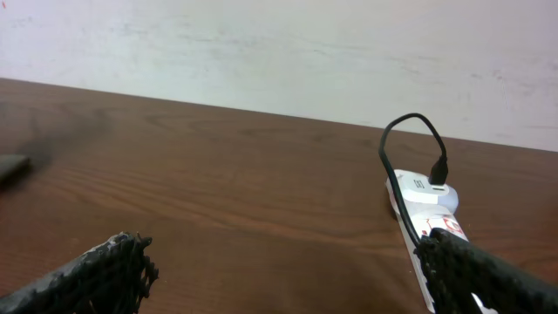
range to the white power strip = 0.313m
